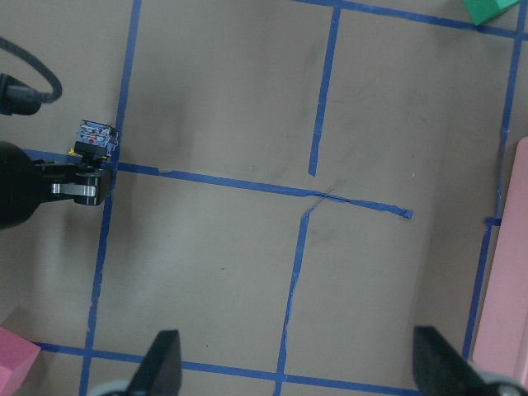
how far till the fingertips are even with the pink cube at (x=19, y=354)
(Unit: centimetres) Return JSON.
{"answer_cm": 26.6}
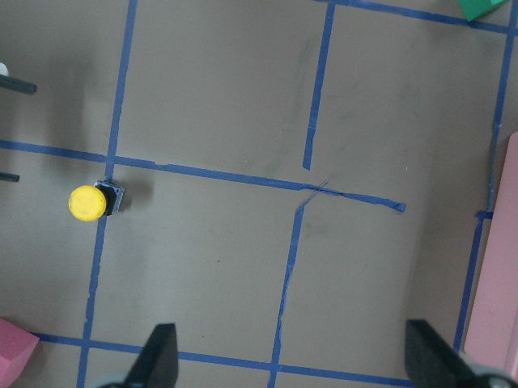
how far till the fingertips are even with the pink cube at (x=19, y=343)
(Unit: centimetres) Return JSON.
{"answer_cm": 26.9}
